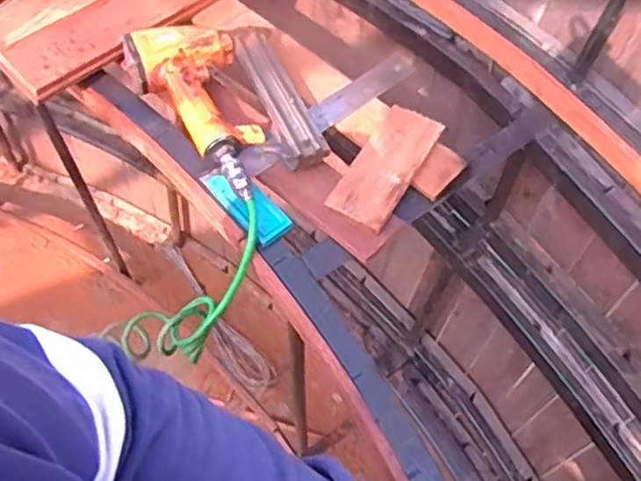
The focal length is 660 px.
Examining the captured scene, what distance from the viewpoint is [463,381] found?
45.30 inches

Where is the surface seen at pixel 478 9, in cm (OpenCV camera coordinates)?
(19.9, -29.0, 82.3)

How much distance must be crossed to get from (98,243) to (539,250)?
1.080m

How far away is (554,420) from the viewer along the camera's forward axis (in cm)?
99.3

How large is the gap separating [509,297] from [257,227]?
1.370 ft

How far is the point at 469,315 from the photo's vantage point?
1.091 metres

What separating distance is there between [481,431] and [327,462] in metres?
0.739

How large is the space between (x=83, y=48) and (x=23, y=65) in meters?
0.070

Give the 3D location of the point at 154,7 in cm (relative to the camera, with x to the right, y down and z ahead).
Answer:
(-20.6, -28.8, 81.1)

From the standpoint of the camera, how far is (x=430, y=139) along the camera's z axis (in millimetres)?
738

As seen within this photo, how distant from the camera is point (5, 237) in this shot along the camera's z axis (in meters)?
1.640

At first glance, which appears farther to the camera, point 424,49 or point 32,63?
point 424,49

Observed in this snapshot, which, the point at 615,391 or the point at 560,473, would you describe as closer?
the point at 615,391

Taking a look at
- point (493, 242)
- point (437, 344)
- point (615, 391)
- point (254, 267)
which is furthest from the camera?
point (254, 267)

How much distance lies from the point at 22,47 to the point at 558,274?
0.732m

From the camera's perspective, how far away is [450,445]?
3.754 ft

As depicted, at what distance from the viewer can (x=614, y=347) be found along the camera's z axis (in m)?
0.844

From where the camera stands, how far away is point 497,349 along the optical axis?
41.98 inches

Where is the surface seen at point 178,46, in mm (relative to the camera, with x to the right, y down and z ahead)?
(-162, -222, 752)

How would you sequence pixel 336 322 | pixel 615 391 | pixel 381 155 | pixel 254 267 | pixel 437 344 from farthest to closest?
pixel 254 267 → pixel 437 344 → pixel 615 391 → pixel 381 155 → pixel 336 322

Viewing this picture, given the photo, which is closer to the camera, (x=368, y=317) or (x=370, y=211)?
(x=370, y=211)

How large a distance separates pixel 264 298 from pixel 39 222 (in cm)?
61.5

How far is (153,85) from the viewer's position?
2.474 feet
